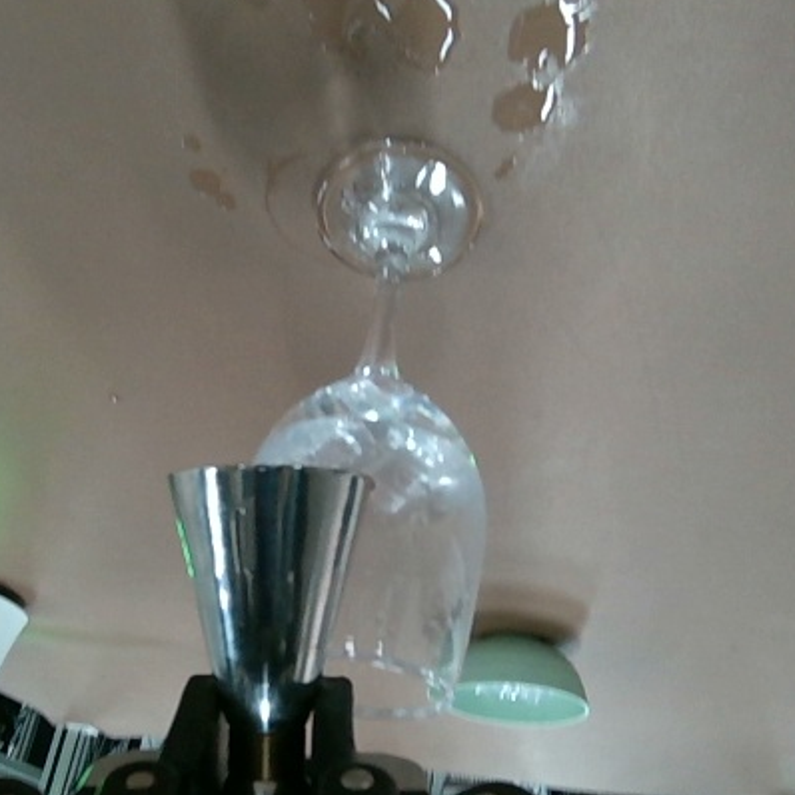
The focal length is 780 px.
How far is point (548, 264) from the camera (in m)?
0.330
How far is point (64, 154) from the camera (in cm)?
31.5
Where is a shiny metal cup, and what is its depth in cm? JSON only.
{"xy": [266, 530], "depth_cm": 13.6}
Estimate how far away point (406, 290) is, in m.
0.356
